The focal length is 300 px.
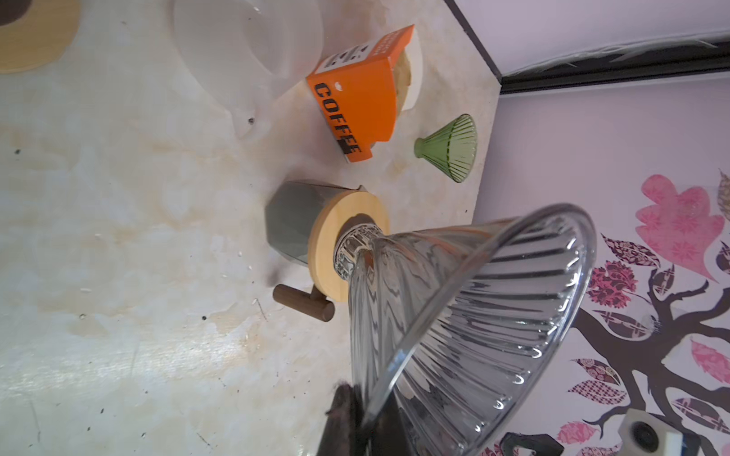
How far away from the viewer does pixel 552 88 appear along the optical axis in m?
0.706

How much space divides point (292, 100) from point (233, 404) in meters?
0.325

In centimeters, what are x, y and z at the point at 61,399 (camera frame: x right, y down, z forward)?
(-23.5, 12.5, 22.7)

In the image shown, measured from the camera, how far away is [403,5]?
430 millimetres

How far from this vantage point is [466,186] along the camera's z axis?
2.202 feet

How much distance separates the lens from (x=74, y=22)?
184mm

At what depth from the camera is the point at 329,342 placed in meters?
0.434

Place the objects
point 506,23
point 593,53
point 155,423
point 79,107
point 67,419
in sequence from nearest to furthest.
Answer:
point 79,107 → point 67,419 → point 155,423 → point 506,23 → point 593,53

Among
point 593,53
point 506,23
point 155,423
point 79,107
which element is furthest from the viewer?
point 593,53

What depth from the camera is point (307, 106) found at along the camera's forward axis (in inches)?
13.54

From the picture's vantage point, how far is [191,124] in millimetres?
263

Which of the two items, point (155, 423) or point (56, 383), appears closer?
point (56, 383)

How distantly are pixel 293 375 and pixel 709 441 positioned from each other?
67.5 cm

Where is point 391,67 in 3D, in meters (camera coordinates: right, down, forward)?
(0.024, -0.136, 0.275)

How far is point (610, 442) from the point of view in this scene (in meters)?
0.573

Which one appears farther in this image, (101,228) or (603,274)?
(603,274)

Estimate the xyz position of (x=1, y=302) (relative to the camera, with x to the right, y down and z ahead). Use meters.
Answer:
(-0.244, 0.047, 0.197)

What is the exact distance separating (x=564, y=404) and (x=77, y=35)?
873 mm

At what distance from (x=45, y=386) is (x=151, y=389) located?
73 mm

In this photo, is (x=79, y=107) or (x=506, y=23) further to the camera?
(x=506, y=23)

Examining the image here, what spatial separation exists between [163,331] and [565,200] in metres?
0.752

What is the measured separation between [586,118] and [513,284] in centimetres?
71.6

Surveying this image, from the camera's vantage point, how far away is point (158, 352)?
0.271 m
